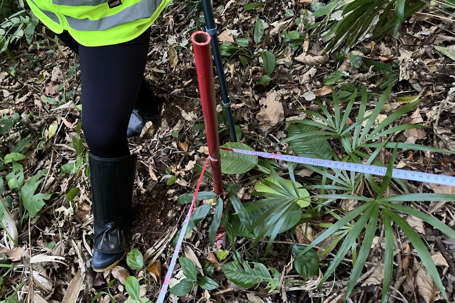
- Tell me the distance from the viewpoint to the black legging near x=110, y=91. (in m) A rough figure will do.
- Approx. 1.00 m
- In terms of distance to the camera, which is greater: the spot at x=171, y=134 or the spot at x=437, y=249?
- The spot at x=171, y=134
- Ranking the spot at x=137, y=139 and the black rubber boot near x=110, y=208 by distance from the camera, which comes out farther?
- The spot at x=137, y=139
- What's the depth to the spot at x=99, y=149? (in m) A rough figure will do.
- Approx. 1.09 m
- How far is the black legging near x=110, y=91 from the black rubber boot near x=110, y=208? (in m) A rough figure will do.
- Approx. 0.41 m
